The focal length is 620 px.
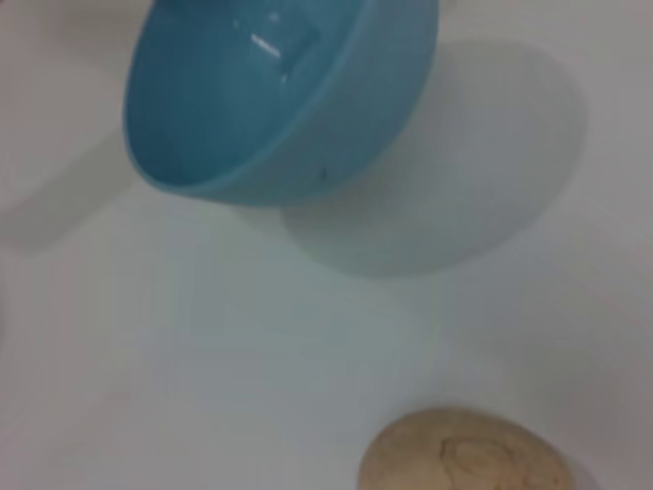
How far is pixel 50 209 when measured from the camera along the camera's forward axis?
0.405 m

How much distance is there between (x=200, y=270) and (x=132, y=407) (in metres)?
0.075

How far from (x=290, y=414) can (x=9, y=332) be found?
0.193 m

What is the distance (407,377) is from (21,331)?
0.230 meters

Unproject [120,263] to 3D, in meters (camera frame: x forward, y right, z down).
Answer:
(0.352, -0.120, 0.010)

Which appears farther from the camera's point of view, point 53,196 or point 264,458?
point 53,196

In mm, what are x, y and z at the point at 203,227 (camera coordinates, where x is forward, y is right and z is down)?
(340, -71, -11)

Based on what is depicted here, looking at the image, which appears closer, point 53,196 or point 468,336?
point 468,336

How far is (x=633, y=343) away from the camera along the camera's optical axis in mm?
225

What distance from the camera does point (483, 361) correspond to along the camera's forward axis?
0.241 m

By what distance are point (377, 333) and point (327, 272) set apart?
0.144 ft

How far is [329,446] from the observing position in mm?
247

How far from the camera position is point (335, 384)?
0.853ft

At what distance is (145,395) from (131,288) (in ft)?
0.221

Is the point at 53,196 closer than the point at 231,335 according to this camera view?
No

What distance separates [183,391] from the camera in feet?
0.947

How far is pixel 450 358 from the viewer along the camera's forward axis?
24.7 centimetres

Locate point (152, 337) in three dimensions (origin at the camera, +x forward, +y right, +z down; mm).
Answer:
(313, -91, 46)

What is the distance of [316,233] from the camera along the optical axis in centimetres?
30.8

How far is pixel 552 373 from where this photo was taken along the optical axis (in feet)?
0.751

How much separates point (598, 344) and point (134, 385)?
0.209 metres
